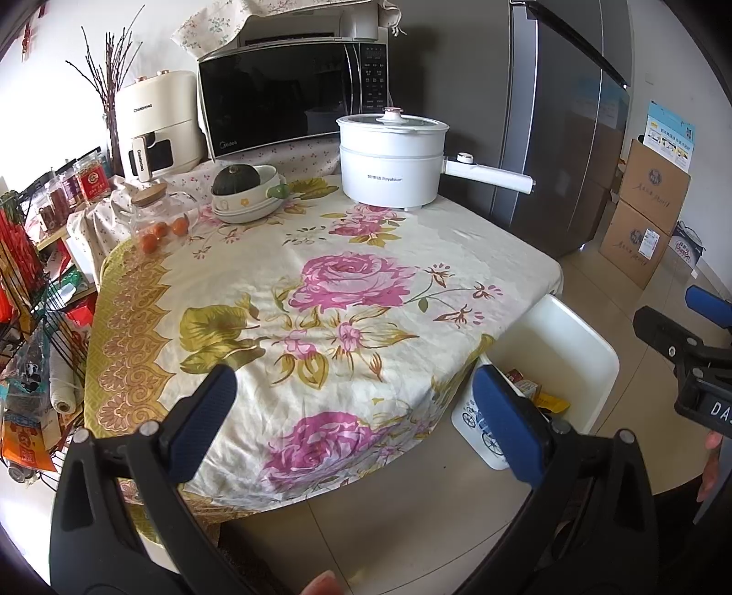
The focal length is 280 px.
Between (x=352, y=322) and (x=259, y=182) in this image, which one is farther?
(x=259, y=182)

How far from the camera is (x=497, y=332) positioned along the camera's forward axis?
0.312 m

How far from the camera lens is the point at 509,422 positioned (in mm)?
74

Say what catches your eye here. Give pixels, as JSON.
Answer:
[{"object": "glass jar", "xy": [156, 215]}]

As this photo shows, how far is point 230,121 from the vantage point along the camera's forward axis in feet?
1.637

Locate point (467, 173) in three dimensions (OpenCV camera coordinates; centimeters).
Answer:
(23.4, -23.7, 51.4)

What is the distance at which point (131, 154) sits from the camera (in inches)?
18.65

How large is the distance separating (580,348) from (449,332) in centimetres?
31.1

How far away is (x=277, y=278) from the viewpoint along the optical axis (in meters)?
0.408

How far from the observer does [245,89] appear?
1.524 ft

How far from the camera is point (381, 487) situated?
1.409ft

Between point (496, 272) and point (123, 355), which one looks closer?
point (123, 355)

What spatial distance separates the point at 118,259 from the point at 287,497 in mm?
575

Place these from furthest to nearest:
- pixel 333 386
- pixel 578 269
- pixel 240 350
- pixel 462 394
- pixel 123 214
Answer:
pixel 578 269
pixel 123 214
pixel 462 394
pixel 240 350
pixel 333 386

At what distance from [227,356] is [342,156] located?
1.465 ft

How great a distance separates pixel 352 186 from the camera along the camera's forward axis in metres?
0.552

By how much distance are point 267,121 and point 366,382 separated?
58.2 centimetres

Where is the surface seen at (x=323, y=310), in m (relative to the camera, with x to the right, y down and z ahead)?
(-0.039, 0.028, 0.359)
